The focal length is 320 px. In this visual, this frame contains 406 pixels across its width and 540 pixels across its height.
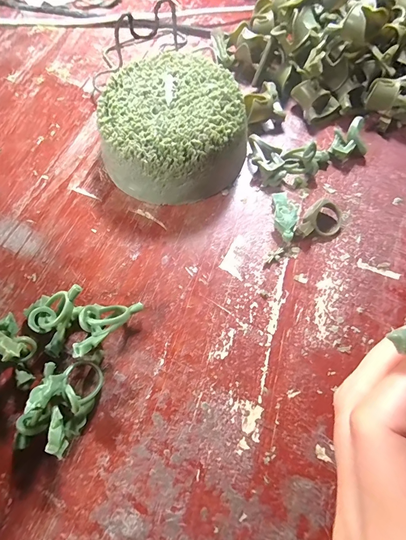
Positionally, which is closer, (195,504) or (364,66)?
(195,504)

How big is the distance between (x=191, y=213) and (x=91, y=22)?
234 millimetres

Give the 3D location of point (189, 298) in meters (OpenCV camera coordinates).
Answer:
(-0.009, 0.019, 0.214)

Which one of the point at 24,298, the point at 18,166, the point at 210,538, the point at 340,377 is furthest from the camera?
the point at 18,166

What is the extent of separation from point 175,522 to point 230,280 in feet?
0.461

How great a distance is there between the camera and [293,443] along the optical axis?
182 mm

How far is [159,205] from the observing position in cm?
24.0

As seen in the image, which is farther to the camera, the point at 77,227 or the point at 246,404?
the point at 77,227

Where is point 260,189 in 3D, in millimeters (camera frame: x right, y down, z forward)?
(44, -62, 245)

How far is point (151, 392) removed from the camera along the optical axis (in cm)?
19.3

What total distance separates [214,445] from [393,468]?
0.112 meters

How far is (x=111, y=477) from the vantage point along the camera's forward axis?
0.580 ft

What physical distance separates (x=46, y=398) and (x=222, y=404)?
9.7 centimetres

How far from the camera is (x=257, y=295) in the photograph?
215 millimetres

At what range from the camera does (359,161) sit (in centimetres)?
25.5

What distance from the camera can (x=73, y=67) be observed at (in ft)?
0.963

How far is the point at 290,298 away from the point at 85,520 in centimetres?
17.2

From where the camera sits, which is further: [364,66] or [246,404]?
[364,66]

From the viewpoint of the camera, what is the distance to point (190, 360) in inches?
7.86

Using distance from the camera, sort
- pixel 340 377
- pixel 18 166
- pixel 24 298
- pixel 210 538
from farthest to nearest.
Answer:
pixel 18 166 → pixel 24 298 → pixel 340 377 → pixel 210 538

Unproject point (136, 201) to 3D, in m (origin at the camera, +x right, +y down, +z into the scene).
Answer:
(-0.050, -0.052, 0.241)

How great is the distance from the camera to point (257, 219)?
0.236m

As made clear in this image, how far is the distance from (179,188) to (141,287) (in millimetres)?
74
